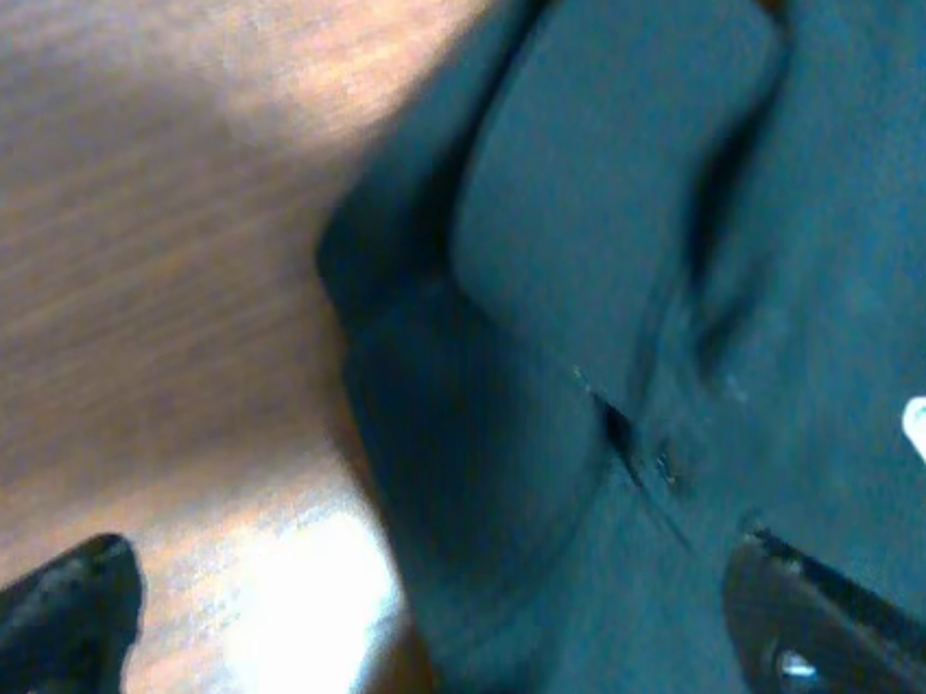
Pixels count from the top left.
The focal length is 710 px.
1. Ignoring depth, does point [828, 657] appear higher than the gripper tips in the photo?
No.
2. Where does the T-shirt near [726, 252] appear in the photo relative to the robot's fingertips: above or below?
In the photo, the T-shirt near [726, 252] is above the robot's fingertips.
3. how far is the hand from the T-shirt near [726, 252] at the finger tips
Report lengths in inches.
Estimated at 4.5 in.
